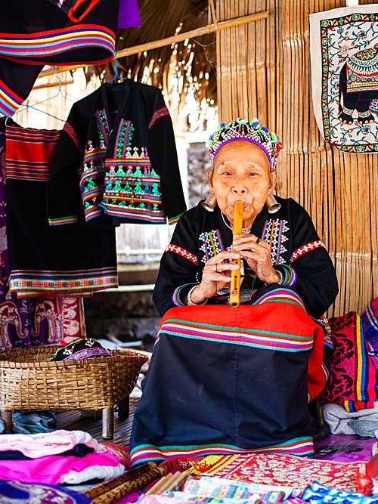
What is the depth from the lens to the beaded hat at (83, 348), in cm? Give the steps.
Edges: (49, 359), (110, 353)
True size across the line of sight ≈ 28.9 cm
Size in pixels = √((110 − 49)² + (359 − 353)²) = 61 px
Focal length ≈ 590 px
Distance = focal length × true size ÷ size in pixels = 590 × 28.9 ÷ 61 = 279.5 cm
